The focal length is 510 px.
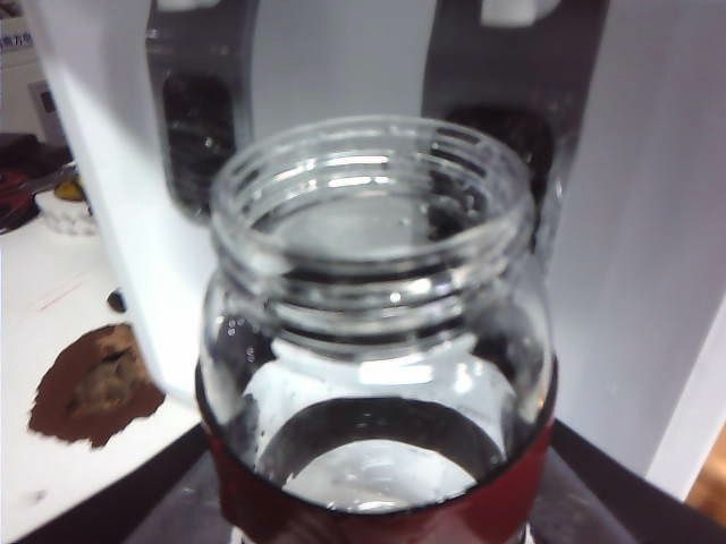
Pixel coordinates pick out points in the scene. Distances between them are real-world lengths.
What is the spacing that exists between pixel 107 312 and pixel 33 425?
4.13 inches

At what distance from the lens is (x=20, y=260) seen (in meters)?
0.447

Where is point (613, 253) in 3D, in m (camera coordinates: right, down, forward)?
(0.078, -0.006, 0.165)

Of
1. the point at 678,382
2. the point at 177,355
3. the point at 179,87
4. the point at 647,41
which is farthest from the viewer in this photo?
the point at 177,355

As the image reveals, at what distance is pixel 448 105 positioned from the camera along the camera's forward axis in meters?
0.139

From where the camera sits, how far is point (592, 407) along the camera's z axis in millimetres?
199

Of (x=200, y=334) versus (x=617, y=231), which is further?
(x=200, y=334)

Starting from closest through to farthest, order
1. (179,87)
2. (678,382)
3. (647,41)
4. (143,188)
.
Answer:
(647,41) → (678,382) → (179,87) → (143,188)

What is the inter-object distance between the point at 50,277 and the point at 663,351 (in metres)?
0.440

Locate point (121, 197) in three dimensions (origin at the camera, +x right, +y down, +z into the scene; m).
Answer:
(-0.112, -0.033, 0.235)

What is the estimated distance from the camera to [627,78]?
0.427ft

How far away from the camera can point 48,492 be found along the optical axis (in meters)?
0.257

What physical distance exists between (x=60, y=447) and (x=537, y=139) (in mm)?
287

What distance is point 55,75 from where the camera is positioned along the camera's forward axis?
0.653ft

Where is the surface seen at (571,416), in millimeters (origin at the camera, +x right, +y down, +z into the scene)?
(84, 61, 217)

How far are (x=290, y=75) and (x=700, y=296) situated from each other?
0.459 ft

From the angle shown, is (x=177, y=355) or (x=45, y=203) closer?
(x=177, y=355)

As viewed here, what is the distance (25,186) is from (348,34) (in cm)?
46.8

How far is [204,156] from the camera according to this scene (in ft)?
0.617

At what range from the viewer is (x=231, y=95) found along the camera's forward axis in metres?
0.175

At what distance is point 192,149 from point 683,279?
6.41 inches

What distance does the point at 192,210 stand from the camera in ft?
0.660

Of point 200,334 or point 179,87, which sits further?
point 200,334
